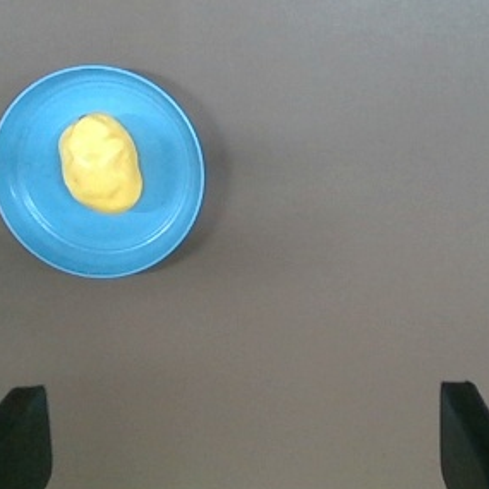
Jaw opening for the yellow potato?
about 6.6 centimeters
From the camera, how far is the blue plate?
about 62.8 centimeters
